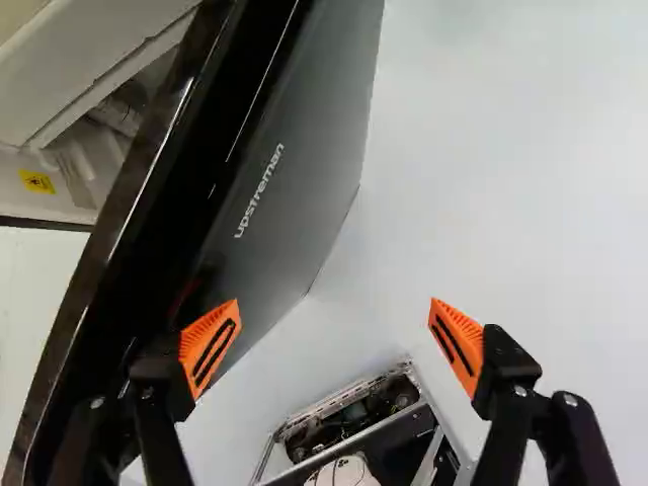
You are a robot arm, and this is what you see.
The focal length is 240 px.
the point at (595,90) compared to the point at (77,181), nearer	point at (77,181)
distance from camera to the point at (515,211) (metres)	0.866
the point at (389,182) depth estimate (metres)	0.896
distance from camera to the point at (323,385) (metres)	0.884
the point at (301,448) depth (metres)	0.786
